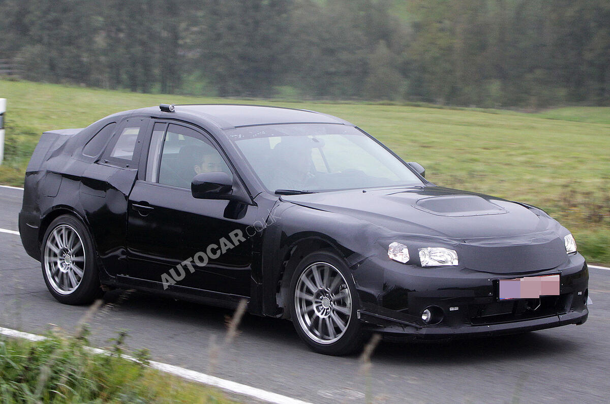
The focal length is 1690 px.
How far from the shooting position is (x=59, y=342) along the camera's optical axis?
29.6 ft

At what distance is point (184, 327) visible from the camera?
12.7 metres

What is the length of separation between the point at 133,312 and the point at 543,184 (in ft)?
66.6

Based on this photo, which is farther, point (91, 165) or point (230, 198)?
point (91, 165)

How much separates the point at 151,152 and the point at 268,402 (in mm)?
4820

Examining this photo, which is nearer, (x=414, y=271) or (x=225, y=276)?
(x=414, y=271)

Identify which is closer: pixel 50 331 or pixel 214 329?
pixel 50 331

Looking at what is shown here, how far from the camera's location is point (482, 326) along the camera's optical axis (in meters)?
10.3

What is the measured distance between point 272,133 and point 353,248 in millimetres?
2833

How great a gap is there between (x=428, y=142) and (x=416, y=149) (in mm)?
4029

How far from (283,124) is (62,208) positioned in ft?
6.94

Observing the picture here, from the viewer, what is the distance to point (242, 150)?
12484mm

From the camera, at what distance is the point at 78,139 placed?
14922mm

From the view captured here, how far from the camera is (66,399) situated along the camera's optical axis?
7945mm

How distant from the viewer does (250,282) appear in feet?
38.1

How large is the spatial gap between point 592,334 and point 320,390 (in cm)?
355

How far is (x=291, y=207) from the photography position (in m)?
11.4

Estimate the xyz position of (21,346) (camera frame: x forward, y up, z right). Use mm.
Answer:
(8984, -772, -1513)

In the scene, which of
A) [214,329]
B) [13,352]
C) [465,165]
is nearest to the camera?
[13,352]

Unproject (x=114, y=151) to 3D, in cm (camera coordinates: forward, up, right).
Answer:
(1409, 42, -160)

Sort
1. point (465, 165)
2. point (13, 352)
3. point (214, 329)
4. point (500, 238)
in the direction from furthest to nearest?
point (465, 165) > point (214, 329) > point (500, 238) > point (13, 352)

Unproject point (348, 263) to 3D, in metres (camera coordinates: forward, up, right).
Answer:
(10.43, -0.38, 0.27)

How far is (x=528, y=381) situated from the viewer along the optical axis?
32.3 ft
